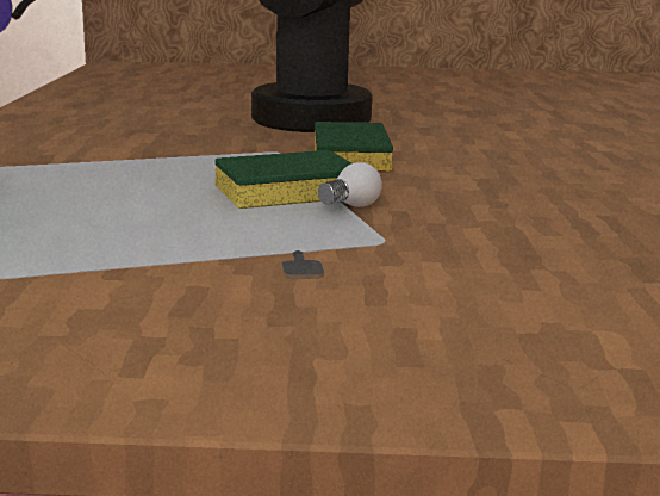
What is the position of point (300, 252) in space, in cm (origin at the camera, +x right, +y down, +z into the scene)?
(-1.9, 0.3, 55.4)

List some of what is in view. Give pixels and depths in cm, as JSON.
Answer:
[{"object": "key", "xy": [302, 267], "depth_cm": 52.6}, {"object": "bulb", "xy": [353, 186], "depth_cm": 63.4}]

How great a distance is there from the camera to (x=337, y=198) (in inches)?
24.74

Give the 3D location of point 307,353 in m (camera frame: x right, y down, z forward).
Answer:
(-0.011, 0.052, 0.425)

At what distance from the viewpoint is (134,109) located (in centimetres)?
100.8

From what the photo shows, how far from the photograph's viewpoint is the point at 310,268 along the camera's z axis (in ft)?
1.722

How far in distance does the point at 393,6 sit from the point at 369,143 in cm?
68.0

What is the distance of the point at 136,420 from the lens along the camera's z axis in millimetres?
361

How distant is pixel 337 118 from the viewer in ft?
2.973

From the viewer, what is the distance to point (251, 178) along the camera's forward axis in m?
0.637

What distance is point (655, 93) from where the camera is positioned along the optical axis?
3.944 feet

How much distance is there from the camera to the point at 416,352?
431 millimetres
